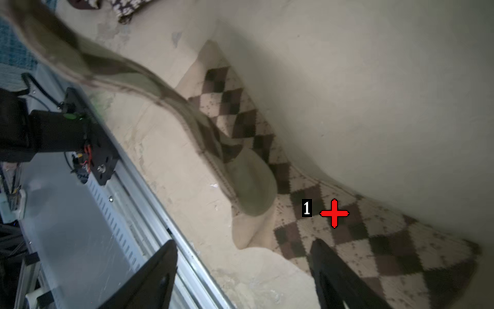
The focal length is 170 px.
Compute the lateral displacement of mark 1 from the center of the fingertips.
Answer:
7.1 cm to the right
